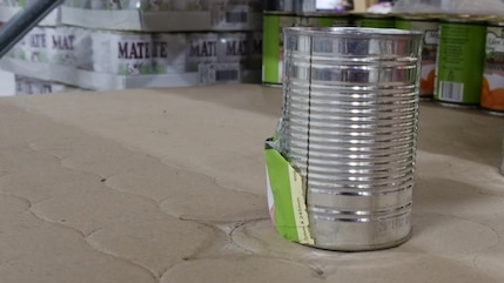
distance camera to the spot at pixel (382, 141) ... 49 centimeters
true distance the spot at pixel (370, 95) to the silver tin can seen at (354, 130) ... 2 centimeters
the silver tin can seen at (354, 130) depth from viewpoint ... 49 centimeters
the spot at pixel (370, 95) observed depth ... 49 centimeters
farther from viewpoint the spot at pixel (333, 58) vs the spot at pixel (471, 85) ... The spot at pixel (471, 85)
